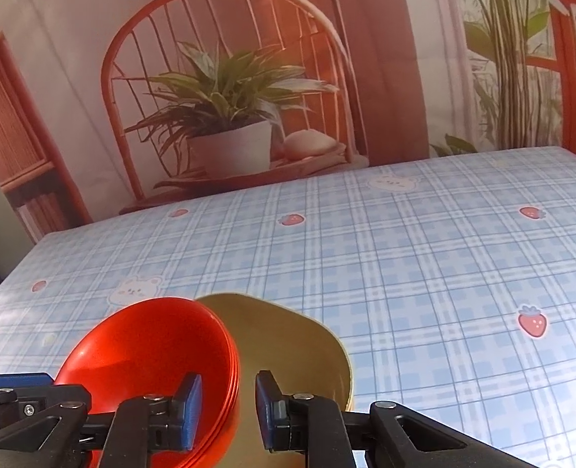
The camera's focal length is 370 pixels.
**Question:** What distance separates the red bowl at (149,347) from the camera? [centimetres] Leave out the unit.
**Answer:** 18.6

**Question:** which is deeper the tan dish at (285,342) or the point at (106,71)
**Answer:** point at (106,71)

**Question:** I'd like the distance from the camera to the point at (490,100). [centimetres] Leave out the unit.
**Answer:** 56.2

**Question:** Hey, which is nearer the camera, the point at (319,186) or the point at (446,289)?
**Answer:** point at (446,289)

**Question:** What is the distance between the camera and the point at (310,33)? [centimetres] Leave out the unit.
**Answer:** 52.7

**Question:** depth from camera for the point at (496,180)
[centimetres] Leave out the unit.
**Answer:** 41.8

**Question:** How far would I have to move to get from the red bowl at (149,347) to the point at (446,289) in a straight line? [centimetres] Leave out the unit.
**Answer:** 22.9

